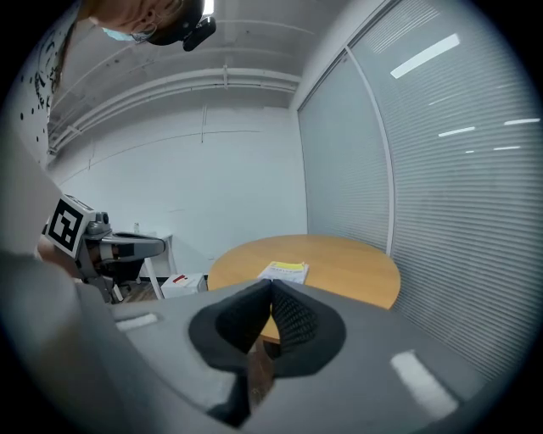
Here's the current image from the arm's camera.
Could you estimate how far the spot at pixel (335,173) is from the camera? Roughly is fine. Reply in plain English. The depth is 1.12 m.
What's the z-distance of the spot at pixel (333,130) from the camera? Roughly is fine. Reply in plain English. The camera is 1.05 m from the spot at pixel (333,130).
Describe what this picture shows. A fisheye view from a gripper in a room with a wooden table, pale walls, glass panels with blinds, and part of a person wearing a face mask and a dark cap at the top.
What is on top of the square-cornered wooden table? The wooden table is actually rounded, and a white and yellow item lies on it.
Is the camera more than 0.3 m away from the spot at pixel (377,122)? Answer yes or no. yes
Tell me the distance from the camera to the point near (285,270). Roughly is fine. Reply in plain English. Approximately 0.53 m.
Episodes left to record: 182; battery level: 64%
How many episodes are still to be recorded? 182 episodes
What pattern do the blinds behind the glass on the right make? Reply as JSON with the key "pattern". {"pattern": "horizontal stripes"}
